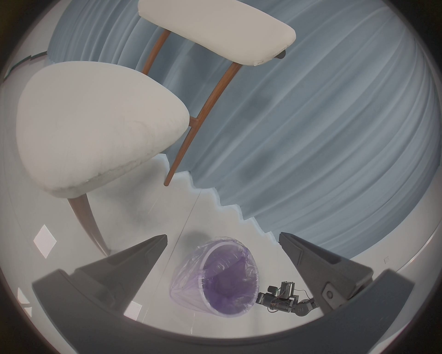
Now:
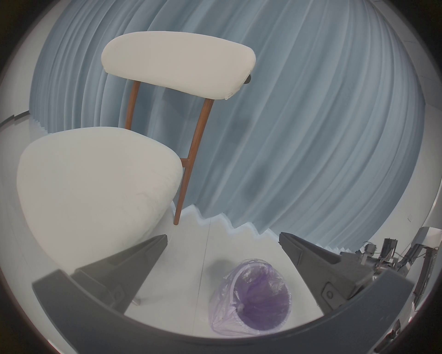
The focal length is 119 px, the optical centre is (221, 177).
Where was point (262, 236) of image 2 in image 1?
[245, 222]
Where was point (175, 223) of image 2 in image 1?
[165, 184]
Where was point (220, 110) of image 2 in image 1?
[244, 81]
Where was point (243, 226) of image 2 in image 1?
[230, 206]
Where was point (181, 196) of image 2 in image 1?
[179, 156]
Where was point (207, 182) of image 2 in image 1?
[208, 151]
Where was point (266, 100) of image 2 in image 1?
[292, 87]
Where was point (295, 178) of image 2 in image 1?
[295, 174]
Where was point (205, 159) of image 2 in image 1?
[213, 127]
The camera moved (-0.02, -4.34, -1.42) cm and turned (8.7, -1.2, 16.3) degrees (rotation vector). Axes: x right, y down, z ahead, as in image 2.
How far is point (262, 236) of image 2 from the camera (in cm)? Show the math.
In image 1: (245, 222)
Lens distortion: too large to triangulate
Depth ~ 77.6 cm
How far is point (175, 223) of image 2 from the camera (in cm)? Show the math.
In image 1: (165, 184)
Lens distortion: small
Without the rotation = (165, 184) rotated by (-8.7, 1.2, -16.3) degrees = (173, 218)
Shift in y = 218 - 223 = -5 px, too small to triangulate
Depth ~ 59.2 cm
